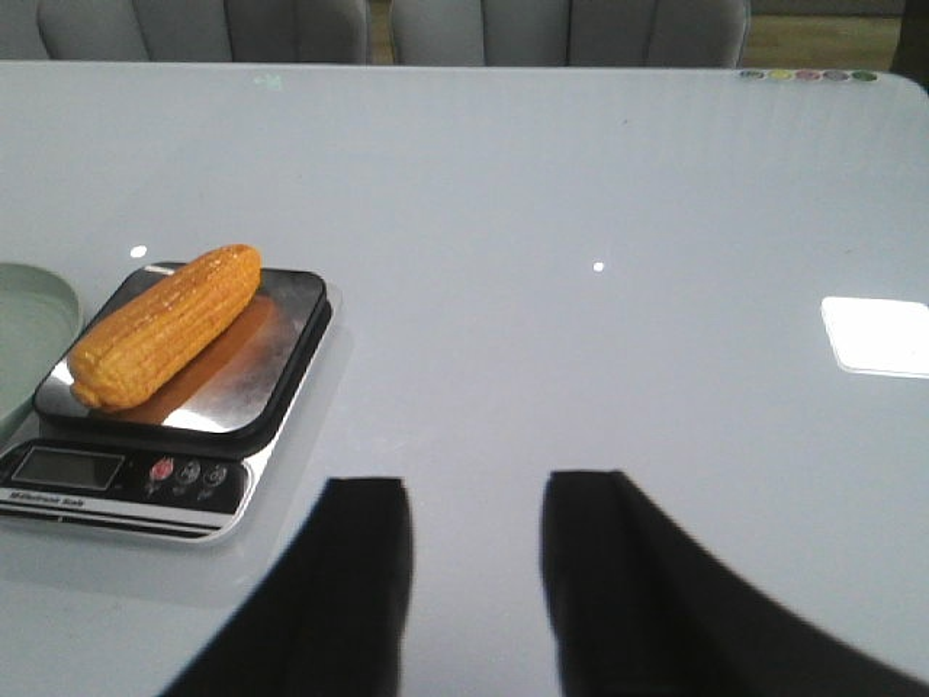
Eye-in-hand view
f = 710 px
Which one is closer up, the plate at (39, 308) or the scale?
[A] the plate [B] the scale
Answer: [B] the scale
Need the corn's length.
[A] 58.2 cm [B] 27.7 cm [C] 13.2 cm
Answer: [C] 13.2 cm
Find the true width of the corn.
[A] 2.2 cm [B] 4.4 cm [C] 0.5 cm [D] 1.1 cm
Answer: [B] 4.4 cm
